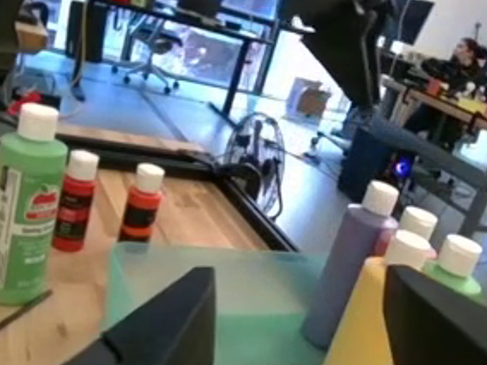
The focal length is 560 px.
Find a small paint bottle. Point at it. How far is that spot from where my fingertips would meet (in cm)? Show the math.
Where the fingertips would meet: pixel (313, 292), depth ≈ 10.9 cm
Small paint bottle: pixel (78, 194), depth ≈ 53.6 cm
Ahead = object depth − fingertip depth = 53.6 − 10.9 = 42.7 cm
Right of the fingertips ≈ -18.5 cm
Down from the fingertips ≈ -2.2 cm
Total distance = √(ahead² + right² + down²) = √(42.7² + (-18.5)² + (-2.2)²) = 46.6 cm
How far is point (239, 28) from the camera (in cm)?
478.0
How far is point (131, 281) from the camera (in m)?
0.48
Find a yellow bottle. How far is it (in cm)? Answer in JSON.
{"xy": [359, 355], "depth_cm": 41.0}
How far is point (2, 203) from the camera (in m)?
0.42
